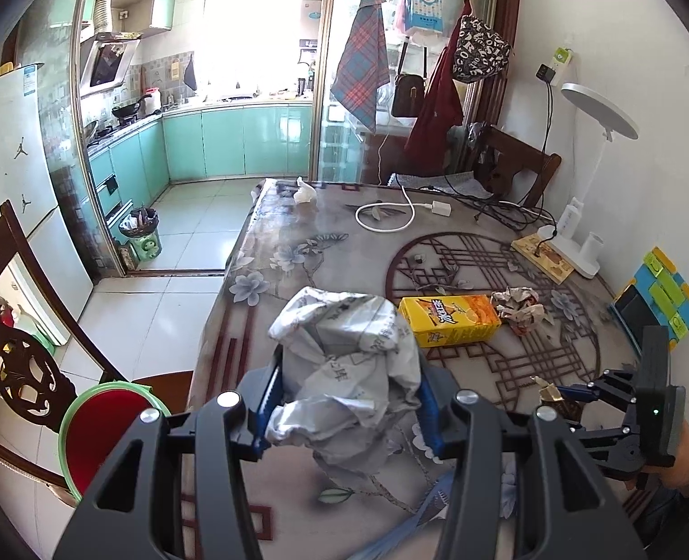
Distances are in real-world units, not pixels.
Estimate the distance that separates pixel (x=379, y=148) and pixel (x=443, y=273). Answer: I'd say 83.9 cm.
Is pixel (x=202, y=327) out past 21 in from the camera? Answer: yes
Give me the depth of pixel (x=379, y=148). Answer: 108.7 cm.
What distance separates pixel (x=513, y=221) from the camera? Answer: 65.3 cm or so.
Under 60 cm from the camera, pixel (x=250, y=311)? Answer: yes
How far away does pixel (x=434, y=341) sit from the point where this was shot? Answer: Pixel (x=434, y=341) sits about 32.9 cm away.
